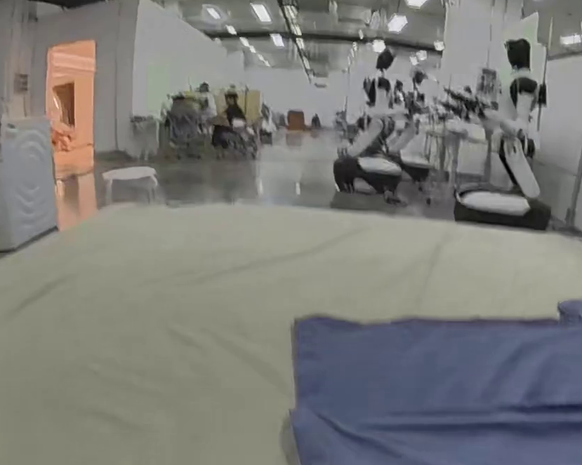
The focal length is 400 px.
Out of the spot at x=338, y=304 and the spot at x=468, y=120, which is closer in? the spot at x=338, y=304
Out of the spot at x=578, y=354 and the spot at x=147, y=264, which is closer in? the spot at x=578, y=354
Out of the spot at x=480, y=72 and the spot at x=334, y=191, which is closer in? the spot at x=334, y=191
